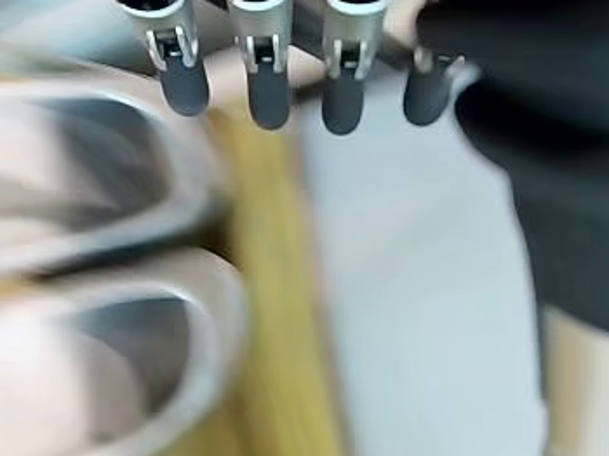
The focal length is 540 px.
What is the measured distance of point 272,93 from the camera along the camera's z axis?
17.3 cm

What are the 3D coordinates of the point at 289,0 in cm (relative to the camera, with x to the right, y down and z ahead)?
(-0.4, -6.0, 14.0)

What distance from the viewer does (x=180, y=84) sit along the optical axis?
157 millimetres

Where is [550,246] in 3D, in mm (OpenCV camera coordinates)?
(30, 2, 64)

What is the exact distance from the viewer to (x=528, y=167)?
0.192 feet

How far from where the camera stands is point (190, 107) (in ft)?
0.56

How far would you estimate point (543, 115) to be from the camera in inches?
2.24

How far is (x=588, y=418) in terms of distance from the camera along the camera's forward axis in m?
0.07

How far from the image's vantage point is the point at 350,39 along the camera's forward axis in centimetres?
14.5

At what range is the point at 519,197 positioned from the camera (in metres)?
0.07

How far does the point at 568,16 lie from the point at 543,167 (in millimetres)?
16

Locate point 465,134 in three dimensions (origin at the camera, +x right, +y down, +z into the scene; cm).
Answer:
(2.1, -1.2, 6.8)

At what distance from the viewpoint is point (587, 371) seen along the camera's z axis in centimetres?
6.8
